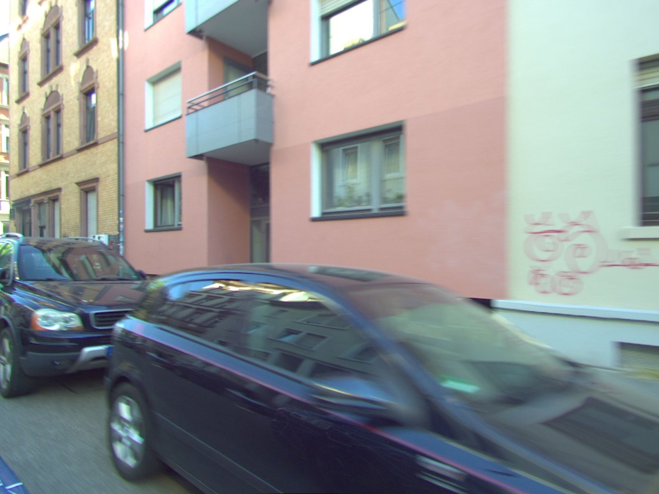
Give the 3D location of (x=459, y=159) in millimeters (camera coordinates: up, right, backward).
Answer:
(1148, 1760, -5678)

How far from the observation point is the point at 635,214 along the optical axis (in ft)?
15.0

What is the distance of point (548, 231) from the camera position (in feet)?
16.7

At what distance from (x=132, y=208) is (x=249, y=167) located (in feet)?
13.3

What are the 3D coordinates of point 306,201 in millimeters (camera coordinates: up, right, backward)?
(807, -417, -7414)

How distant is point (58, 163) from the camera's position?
15.3 m

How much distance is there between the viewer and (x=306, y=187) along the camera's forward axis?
7389 millimetres

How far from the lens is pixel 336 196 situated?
846 centimetres

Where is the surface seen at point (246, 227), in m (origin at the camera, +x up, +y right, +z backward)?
(0.49, -2.05, -10.12)

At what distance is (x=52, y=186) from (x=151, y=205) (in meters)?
7.59

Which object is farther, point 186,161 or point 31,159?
point 31,159

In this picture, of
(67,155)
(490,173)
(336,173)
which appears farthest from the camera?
(67,155)

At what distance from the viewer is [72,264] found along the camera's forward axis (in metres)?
5.13

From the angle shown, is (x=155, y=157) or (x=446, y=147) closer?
(x=446, y=147)

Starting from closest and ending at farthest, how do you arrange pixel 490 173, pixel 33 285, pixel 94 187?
1. pixel 33 285
2. pixel 490 173
3. pixel 94 187

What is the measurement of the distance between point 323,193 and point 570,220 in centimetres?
388

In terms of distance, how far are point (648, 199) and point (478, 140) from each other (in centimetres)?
193

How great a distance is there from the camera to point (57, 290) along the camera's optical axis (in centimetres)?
436

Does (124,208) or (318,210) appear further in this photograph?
(124,208)

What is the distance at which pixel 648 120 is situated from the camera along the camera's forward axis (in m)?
4.65

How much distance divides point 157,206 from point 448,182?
858 cm

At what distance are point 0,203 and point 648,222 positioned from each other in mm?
37517

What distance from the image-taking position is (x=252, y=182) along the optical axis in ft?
33.6
